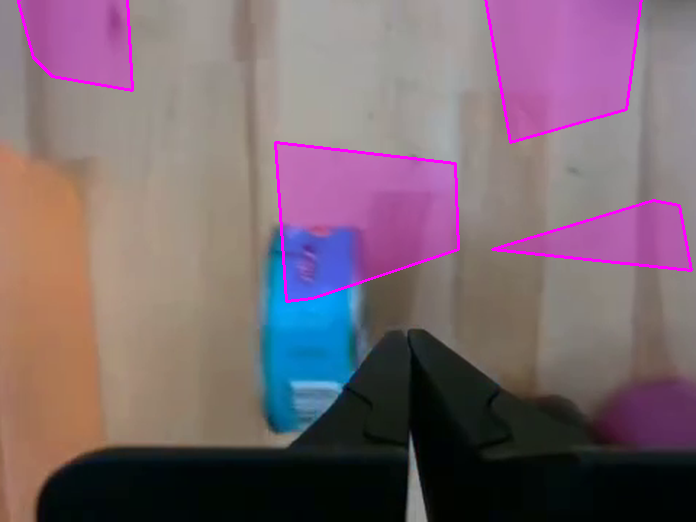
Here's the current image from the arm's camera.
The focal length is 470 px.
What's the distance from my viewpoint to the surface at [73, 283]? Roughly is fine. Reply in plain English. Around 23 cm.
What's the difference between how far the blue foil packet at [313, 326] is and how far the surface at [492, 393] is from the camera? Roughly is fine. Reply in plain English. Depth difference is 8 cm.
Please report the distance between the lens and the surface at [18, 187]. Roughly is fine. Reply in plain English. 20 cm.
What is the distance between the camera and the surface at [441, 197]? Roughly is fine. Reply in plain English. Maybe 23 cm.
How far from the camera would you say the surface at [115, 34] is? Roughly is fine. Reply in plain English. Looks like 24 cm.
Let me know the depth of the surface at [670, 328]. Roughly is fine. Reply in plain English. It's 22 cm away.
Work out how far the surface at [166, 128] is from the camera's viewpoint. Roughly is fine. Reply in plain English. Somewhere near 24 cm.
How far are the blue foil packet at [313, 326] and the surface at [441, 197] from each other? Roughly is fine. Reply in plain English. It comes to 11 cm.
